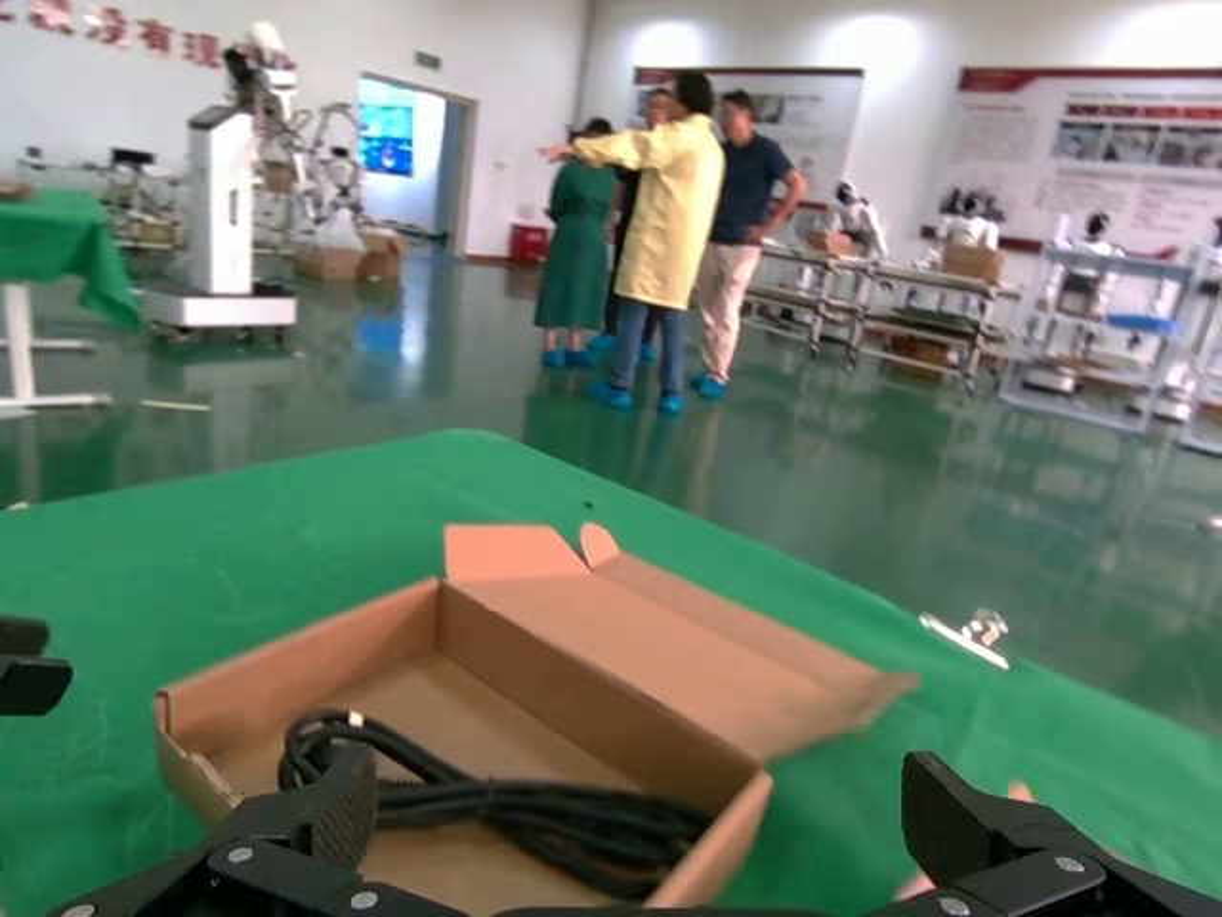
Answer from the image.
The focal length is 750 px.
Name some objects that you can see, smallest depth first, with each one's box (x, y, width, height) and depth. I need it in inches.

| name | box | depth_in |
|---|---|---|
| black cable | [279, 711, 431, 191] | 13.7 |
| brown cardboard box | [157, 525, 758, 390] | 17.4 |
| white robot | [143, 23, 155, 313] | 144.3 |
| metal cart | [1001, 248, 198, 186] | 177.3 |
| white wall poster | [928, 69, 294, 187] | 178.3 |
| brown cardboard box | [941, 245, 63, 38] | 179.7 |
| white robot | [938, 193, 63, 57] | 181.2 |
| brown cardboard box | [262, 162, 34, 33] | 183.3 |
| metal cart | [850, 266, 170, 128] | 184.1 |
| white robot | [829, 181, 59, 79] | 200.7 |
| brown cardboard box | [296, 245, 71, 36] | 201.9 |
| brown cardboard box | [806, 231, 47, 25] | 203.2 |
| brown cardboard box | [359, 231, 50, 50] | 213.4 |
| metal cart | [743, 248, 130, 107] | 215.1 |
| white wall poster | [634, 69, 231, 134] | 220.9 |
| wall-mounted screen | [361, 80, 53, 98] | 225.3 |
| red box | [510, 224, 40, 40] | 253.4 |

